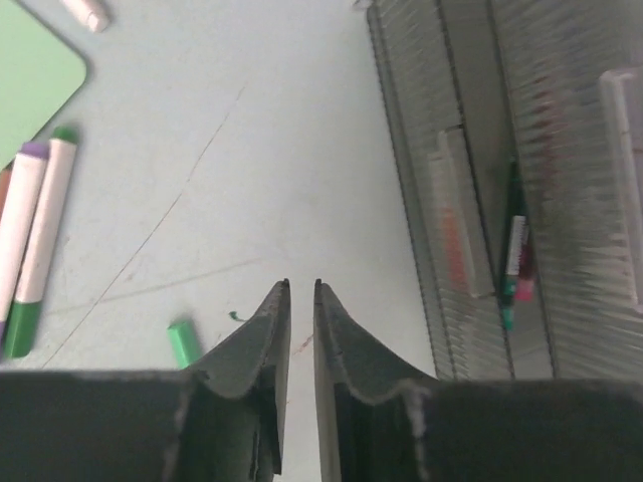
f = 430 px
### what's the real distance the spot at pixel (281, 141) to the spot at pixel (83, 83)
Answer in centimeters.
11.1

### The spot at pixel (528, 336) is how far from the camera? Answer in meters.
0.195

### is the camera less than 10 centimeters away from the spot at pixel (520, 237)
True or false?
false

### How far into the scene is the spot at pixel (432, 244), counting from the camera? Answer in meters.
0.250

